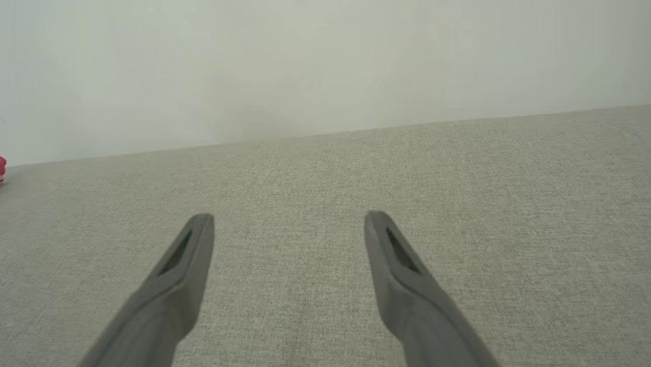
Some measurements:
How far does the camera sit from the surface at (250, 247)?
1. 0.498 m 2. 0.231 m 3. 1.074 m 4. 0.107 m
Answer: 2
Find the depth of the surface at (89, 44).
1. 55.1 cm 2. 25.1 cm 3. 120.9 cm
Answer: 1
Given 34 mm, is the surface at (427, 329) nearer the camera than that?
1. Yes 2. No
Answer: 2
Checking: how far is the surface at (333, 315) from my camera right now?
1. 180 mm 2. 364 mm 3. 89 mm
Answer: 1
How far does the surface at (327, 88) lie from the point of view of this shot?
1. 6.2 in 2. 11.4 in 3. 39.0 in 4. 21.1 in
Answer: 4
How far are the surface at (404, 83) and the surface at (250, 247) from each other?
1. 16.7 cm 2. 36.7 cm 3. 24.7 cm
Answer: 2
